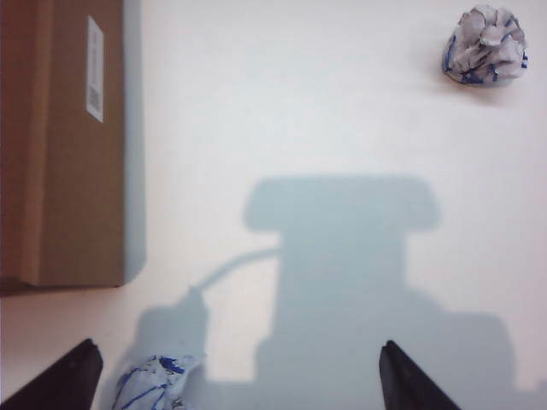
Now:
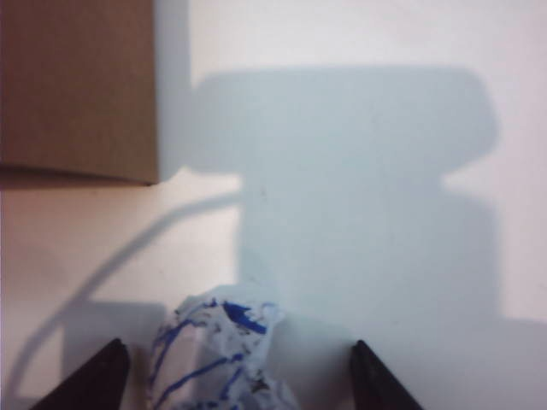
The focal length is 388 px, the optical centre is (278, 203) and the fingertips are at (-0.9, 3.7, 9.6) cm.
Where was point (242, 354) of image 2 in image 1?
[167, 384]
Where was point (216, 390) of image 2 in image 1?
[149, 405]
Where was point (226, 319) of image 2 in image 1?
[160, 366]
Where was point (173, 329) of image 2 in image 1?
[127, 375]
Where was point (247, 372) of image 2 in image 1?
[169, 395]
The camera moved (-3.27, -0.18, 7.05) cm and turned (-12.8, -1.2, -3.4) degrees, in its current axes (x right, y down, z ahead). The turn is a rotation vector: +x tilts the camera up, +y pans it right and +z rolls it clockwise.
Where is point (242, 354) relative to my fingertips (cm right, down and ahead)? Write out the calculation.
Match in image 1: (167, 384)
Lens distortion: small
With the camera's turn undone = (167, 384) rotated by (12.8, 1.2, 3.4) degrees = (176, 280)
Shift in y = 280 - 354 = -74 px
Pixels from centre = 280 - 203 = 77 px
Depth = (focal length · move down - pixels from centre · move ahead) / shift = (388 · (-0.18) - 77 · 7.05) / (-74) = (-69.84 - 542.85) / (-74) = -612.69 / (-74) = 8.3 cm
Right of the camera = (x - centre x) · depth / focal length = (242 - 278) · 8.3 / 388 = -0.8 cm
Down from the camera = (y - centre y) · depth / focal length = (354 - 203) · 8.3 / 388 = 3.2 cm
Offset = (right, down, depth) - fingertips = (-0.8, 3.2, 8.3) - (-0.9, 3.7, 9.6) = (0.1, -0.5, -1.3) cm
If I closed now, would that point be between the fingertips? maybe
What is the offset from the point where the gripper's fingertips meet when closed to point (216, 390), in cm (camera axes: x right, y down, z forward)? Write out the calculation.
Match in image 1: (149, 405)
Lens distortion: small
With the camera's turn undone = (149, 405) rotated by (12.8, 1.2, 3.4) degrees = (160, 297)
Shift in y = 297 - 390 = -93 px
Pixels from centre = 297 - 203 = 94 px
Depth = (focal length · move down - pixels from centre · move ahead) / shift = (388 · (-0.18) - 94 · 7.05) / (-93) = (-69.84 - 662.7) / (-93) = -732.54 / (-93) = 7.9 cm
Right of the camera = (x - centre x) · depth / focal length = (216 - 278) · 7.9 / 388 = -1.3 cm
Down from the camera = (y - centre y) · depth / focal length = (390 - 203) · 7.9 / 388 = 3.8 cm
Offset = (right, down, depth) - fingertips = (-1.3, 3.8, 7.9) - (-0.9, 3.7, 9.6) = (-0.4, 0.1, -1.7) cm
If I closed now, would that point be between the fingertips? yes
